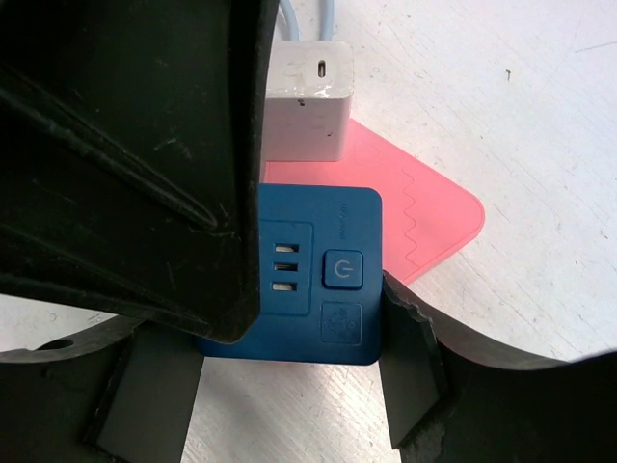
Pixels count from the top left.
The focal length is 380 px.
Prompt: Would the gripper have to move left or right to meet the blue cube socket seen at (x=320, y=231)?
Response: Right.

Prompt: Measure the gap from the fingertips to the white charger.
Response: 7.6 cm.

Prompt: What's the range from the camera to the blue cube socket?
Response: 12.6 cm.

